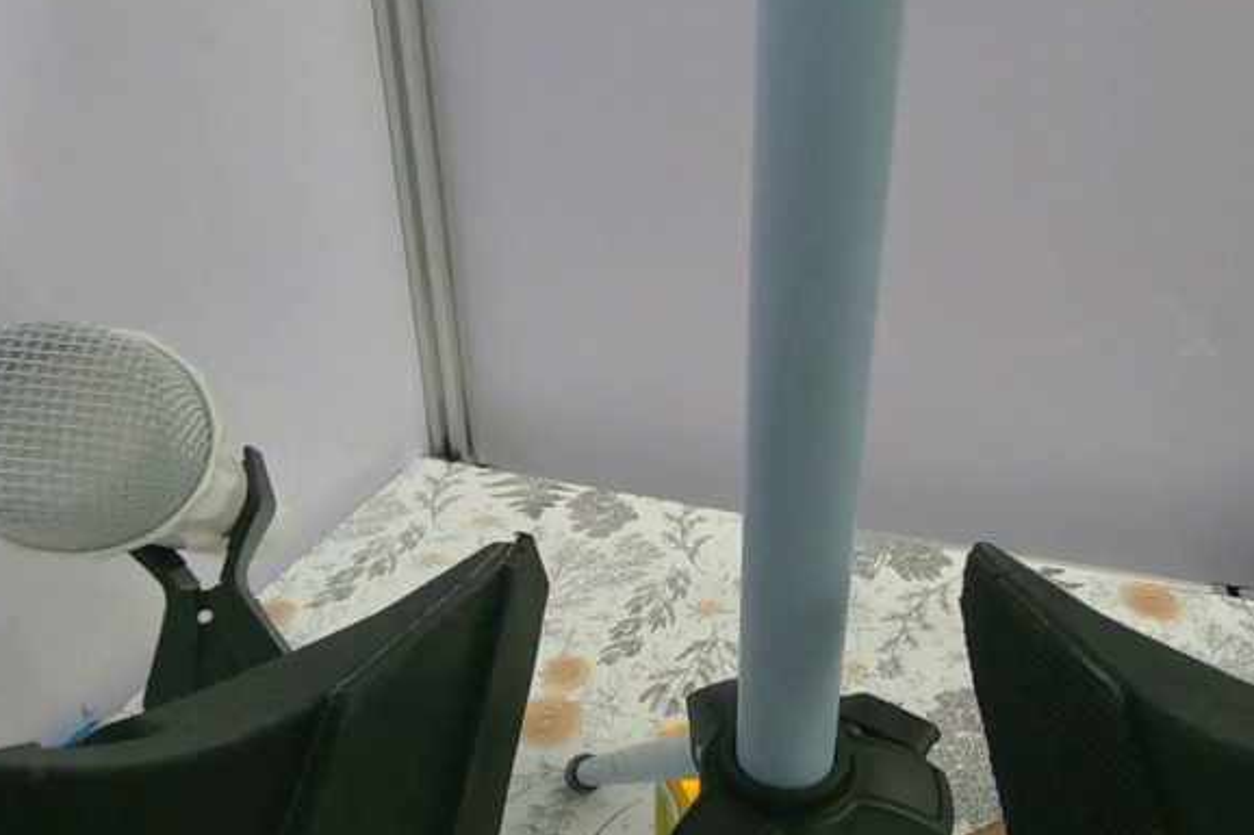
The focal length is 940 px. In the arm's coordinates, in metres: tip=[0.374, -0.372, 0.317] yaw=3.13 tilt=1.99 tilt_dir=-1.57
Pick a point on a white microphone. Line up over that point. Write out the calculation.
White microphone: at (72, 452)
Where the gripper would land: (743, 552)
Offset right in the image: about -0.128 m
Offset up in the image: about 0.030 m
Image right, in the arm's axes = (cos(yaw), sin(yaw)) = (cos(3.13), sin(3.13)) = (-1.000, 0.012)
Image up, in the arm's axes = (-sin(yaw), cos(yaw)) = (-0.012, -1.000)
Move = offset right * image right + offset up * image up = -0.128 * (-1.000, 0.012) + 0.030 * (-0.012, -1.000) = (0.128, -0.032) m
Target = tip + move = (0.374, -0.372) + (0.128, -0.032) = (0.502, -0.404) m
Distance to move = sqrt(0.128^2 + (-0.032)^2) = 0.132 m
Lined up before moving (within 0.02 m)? 0.132 >= 0.02, so no
